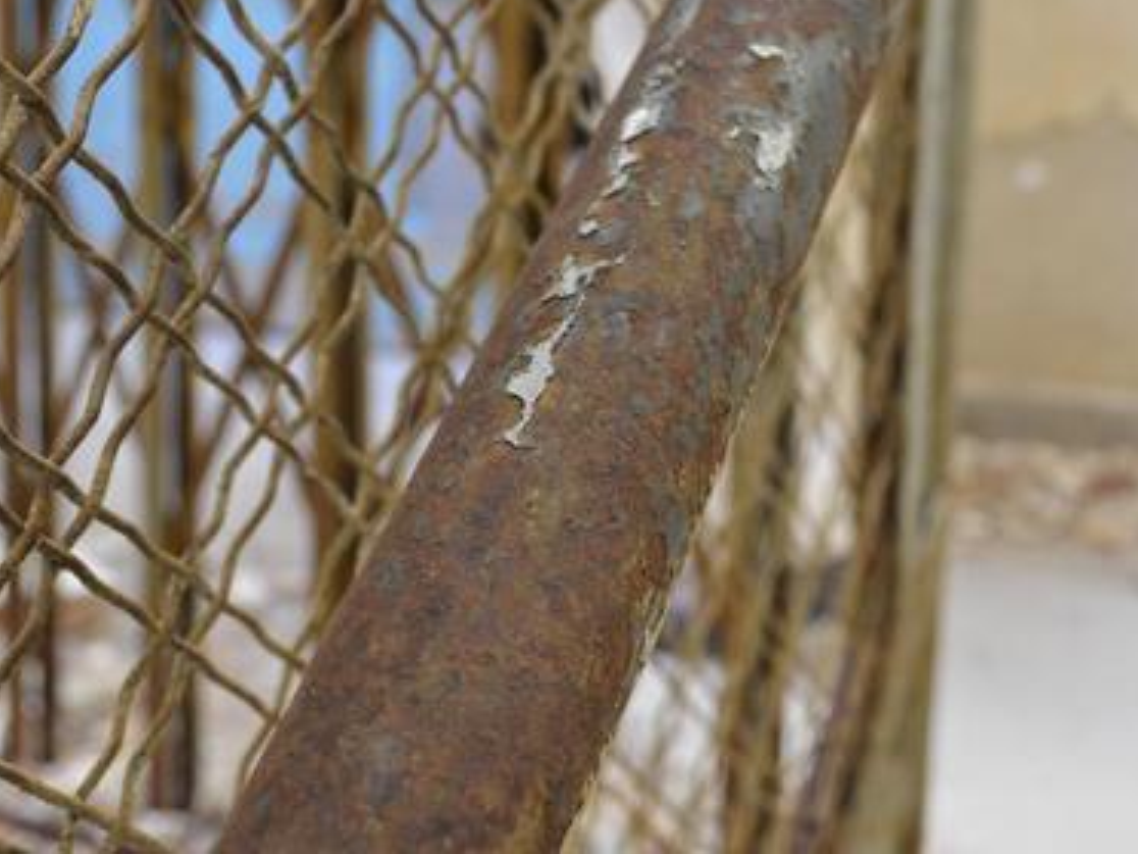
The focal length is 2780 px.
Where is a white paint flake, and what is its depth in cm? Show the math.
Pixel: (549, 344)
Endpoints: (509, 442), (585, 264)
Size in the image = √((585 − 509)² + (442 − 264)²) = 194 px
Physical size ≈ 2.8 cm
Distance = focal length × physical size / size in the image = 2780 × 2.8 / 194 = 40.1 cm
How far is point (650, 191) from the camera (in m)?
0.412
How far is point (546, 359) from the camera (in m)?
0.403
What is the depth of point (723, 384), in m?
0.408
